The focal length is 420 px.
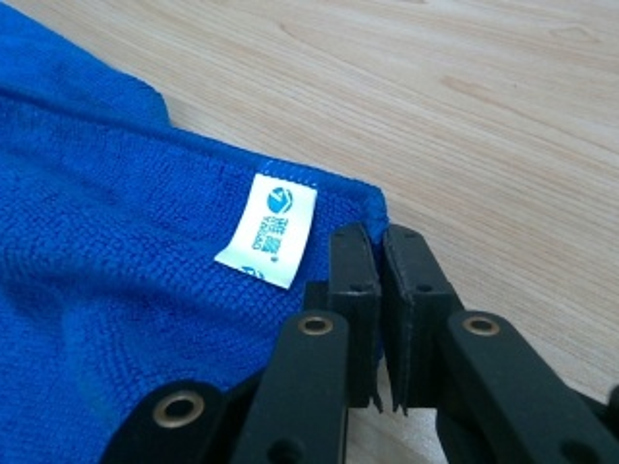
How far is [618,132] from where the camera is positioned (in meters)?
0.151

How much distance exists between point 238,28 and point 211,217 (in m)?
0.132

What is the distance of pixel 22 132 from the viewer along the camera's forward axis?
0.171 meters

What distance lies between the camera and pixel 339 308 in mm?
75

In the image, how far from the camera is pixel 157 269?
10.8 cm

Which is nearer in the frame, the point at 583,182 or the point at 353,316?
the point at 353,316

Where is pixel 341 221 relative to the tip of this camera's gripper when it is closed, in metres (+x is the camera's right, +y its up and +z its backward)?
(-0.006, 0.010, -0.012)

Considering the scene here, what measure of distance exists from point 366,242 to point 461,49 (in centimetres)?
14.0

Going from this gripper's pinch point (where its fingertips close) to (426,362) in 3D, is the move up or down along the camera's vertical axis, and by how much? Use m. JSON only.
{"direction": "down", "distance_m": 0.017}

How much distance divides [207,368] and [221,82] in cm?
14.1

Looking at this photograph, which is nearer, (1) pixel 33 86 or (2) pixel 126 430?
(2) pixel 126 430

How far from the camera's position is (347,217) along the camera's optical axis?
12.4 cm

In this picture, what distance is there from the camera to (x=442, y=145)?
0.158m

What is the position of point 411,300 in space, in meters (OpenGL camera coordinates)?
(0.018, -0.012, -0.073)

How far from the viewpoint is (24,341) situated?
0.107 metres

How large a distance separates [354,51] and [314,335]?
0.543 feet

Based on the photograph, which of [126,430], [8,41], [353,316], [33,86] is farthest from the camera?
[8,41]

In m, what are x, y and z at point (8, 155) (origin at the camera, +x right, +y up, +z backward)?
(-0.110, 0.028, -0.161)

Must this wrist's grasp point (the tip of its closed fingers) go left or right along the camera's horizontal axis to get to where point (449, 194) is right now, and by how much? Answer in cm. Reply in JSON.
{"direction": "right", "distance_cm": 3.3}

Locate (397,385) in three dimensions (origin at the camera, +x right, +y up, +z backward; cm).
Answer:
(1.7, -2.9, -7.8)

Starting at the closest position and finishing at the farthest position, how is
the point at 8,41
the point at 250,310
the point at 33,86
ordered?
1. the point at 250,310
2. the point at 33,86
3. the point at 8,41

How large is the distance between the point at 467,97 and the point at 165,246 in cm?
13.2

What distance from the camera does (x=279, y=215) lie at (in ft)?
0.399

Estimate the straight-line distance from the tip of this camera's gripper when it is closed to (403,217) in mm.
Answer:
36

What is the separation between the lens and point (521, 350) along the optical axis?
0.060 m

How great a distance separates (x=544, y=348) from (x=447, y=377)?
0.062 metres

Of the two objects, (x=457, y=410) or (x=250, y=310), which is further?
(x=250, y=310)
